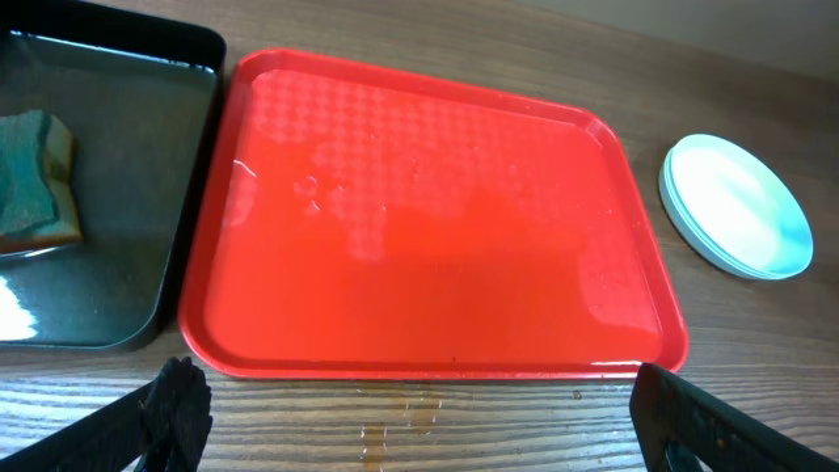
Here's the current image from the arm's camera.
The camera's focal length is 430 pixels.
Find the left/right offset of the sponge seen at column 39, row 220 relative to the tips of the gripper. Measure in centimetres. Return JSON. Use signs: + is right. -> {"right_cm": -22.9}
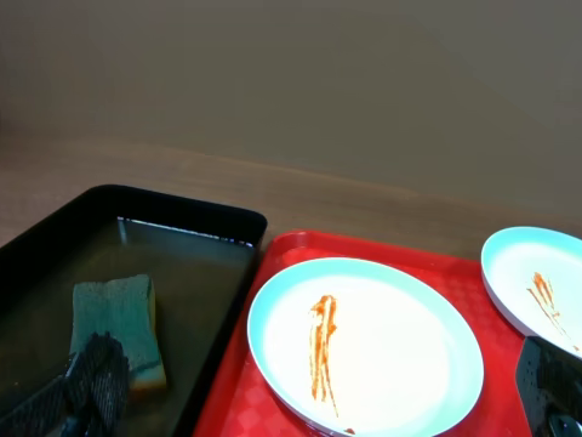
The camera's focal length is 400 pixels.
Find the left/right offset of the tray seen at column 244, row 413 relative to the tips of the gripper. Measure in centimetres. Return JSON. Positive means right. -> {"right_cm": -5.0}
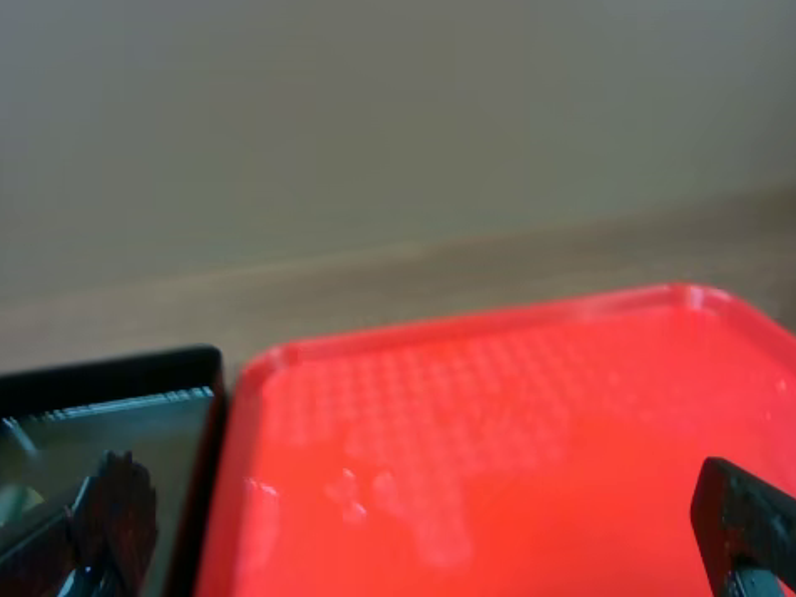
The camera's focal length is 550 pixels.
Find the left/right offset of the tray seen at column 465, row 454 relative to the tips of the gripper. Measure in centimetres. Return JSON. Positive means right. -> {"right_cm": 2.6}
